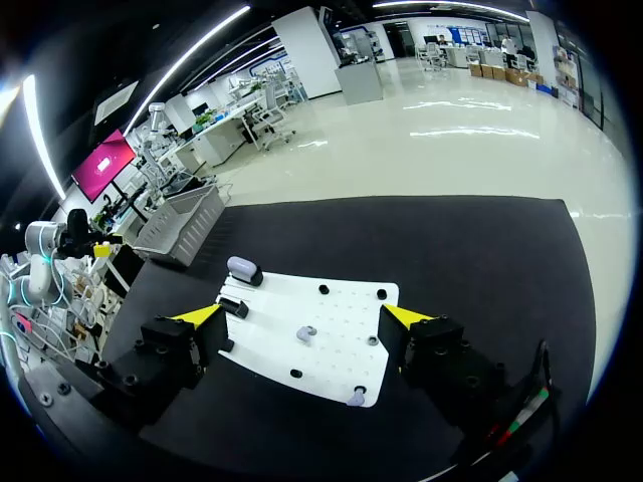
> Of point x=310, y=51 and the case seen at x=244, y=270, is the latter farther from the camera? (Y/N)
N.
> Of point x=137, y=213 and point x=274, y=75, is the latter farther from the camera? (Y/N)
Y.
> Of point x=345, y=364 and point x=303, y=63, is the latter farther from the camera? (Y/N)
Y.
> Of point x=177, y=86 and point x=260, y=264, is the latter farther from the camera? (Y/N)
N.
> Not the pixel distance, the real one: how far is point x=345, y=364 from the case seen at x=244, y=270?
The vector from point x=345, y=364 to the case seen at x=244, y=270 has a length of 0.6 feet.
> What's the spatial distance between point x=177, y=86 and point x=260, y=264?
distance from point x=177, y=86 to point x=260, y=264 is roughly 22.9 feet
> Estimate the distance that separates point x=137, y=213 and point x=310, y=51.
In the real scene, point x=137, y=213 and point x=310, y=51 are separated by 16.0 feet, point to point.
